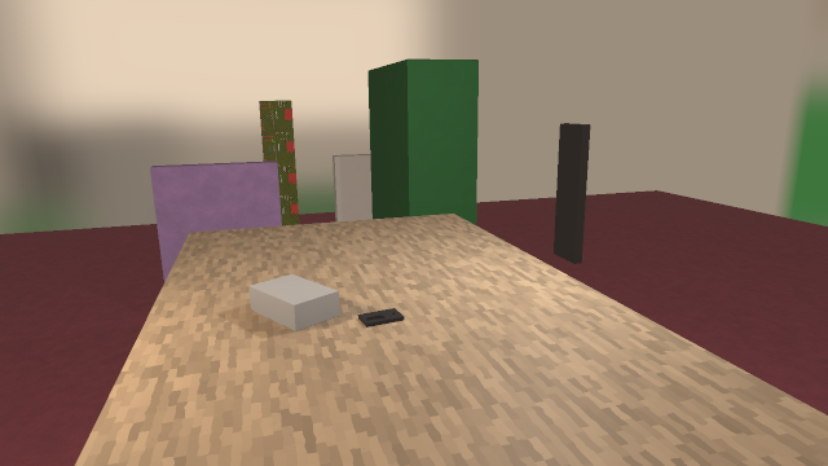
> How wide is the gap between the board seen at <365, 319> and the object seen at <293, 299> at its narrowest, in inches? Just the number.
1.6
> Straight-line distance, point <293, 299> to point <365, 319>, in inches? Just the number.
5.7
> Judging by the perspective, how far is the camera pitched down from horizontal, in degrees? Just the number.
14
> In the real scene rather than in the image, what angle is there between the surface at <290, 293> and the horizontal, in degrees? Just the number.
0
